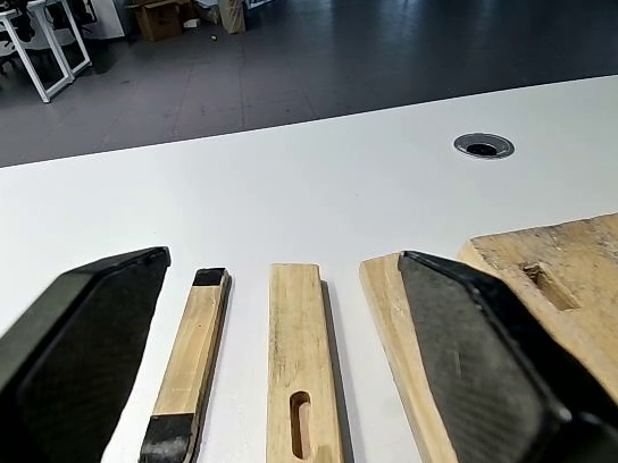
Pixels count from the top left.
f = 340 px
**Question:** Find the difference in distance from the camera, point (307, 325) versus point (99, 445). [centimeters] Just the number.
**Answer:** 14.4

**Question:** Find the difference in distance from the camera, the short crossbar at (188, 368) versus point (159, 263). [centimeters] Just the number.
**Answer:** 11.0

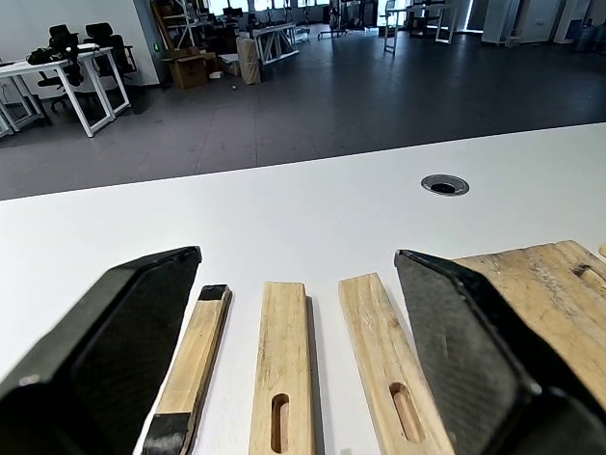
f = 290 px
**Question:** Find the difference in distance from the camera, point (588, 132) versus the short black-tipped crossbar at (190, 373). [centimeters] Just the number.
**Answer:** 28.1

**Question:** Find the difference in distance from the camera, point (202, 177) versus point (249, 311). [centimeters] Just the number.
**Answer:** 21.3

